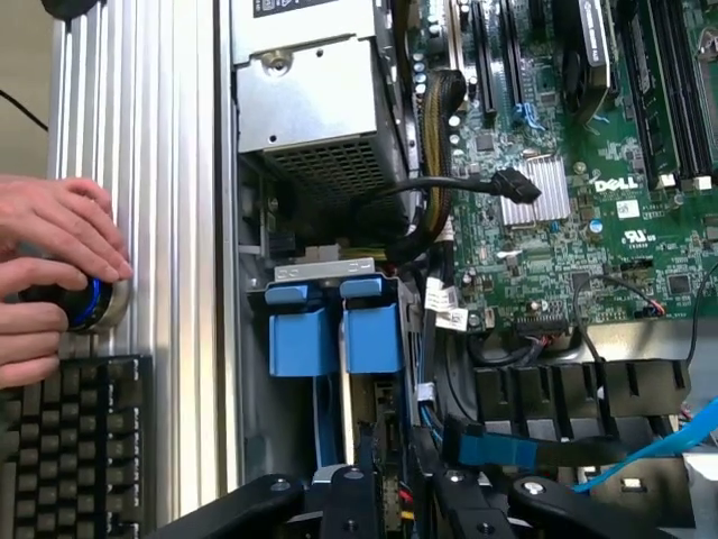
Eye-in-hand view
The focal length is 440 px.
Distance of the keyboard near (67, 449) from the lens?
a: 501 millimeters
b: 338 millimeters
b: 338 millimeters
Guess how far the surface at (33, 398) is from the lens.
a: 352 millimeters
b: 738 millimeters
a: 352 millimeters
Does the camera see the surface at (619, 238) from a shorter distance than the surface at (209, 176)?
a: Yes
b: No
a: Yes
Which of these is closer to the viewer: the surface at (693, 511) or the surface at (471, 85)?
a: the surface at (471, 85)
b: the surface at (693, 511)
b: the surface at (693, 511)
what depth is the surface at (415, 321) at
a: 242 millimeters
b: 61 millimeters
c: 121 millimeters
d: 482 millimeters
a: 242 millimeters
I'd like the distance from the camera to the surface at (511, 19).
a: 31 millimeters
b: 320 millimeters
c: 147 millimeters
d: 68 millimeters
b: 320 millimeters
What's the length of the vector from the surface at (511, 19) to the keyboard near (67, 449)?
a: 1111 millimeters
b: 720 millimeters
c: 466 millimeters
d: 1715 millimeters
c: 466 millimeters
